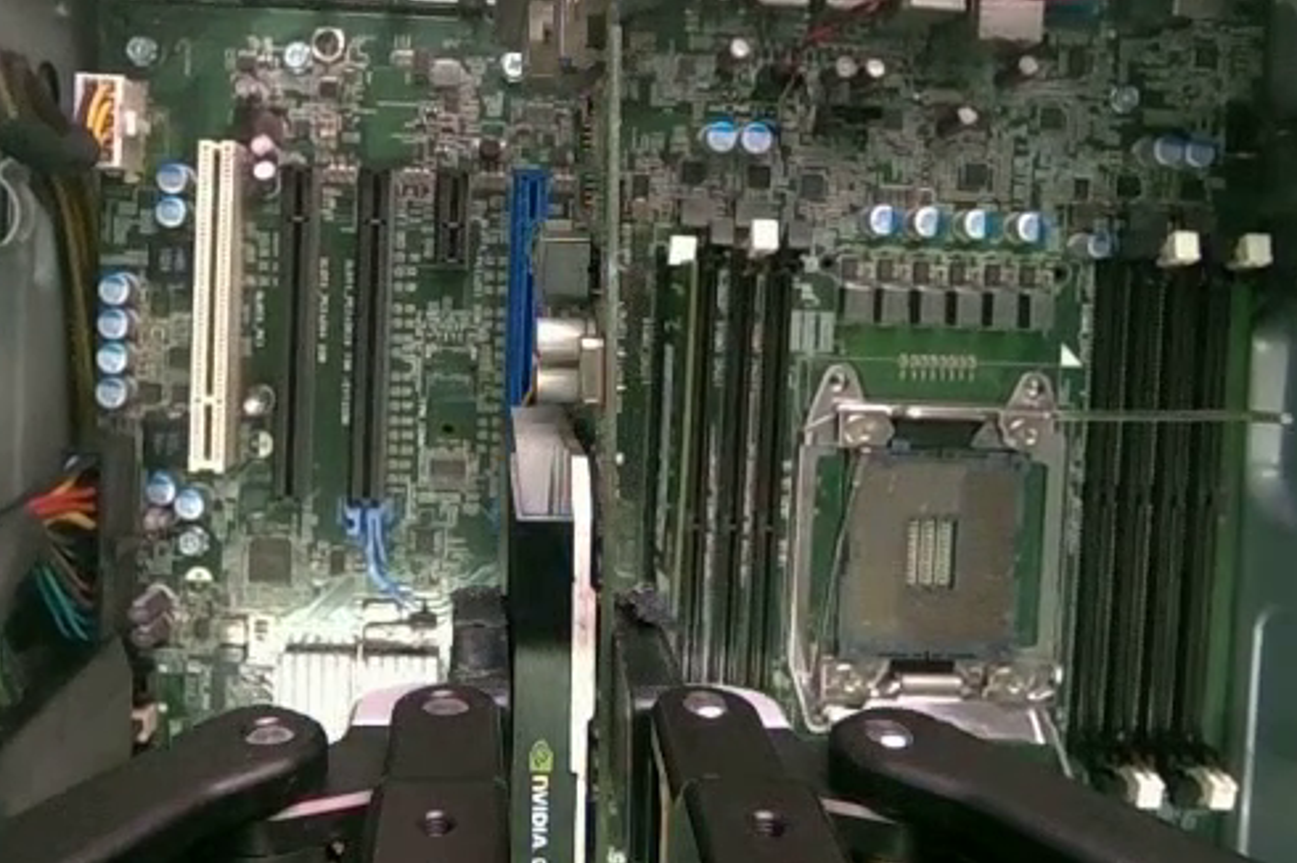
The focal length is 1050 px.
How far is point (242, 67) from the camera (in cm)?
28.0
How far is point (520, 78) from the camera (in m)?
0.281
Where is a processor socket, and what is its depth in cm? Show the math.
Pixel: (922, 565)
Edge pixels: (792, 548), (1059, 559)
Span in the image = sqrt((1059 - 792)^2 + (559 - 548)^2) = 267 px
Physical span ≈ 7.6 cm
Depth = focal length * physical span / span in the image = 1050 * 7.6 / 267 = 29.9 cm
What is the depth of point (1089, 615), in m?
0.288
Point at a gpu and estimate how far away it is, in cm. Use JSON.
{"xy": [557, 710], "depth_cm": 13.3}
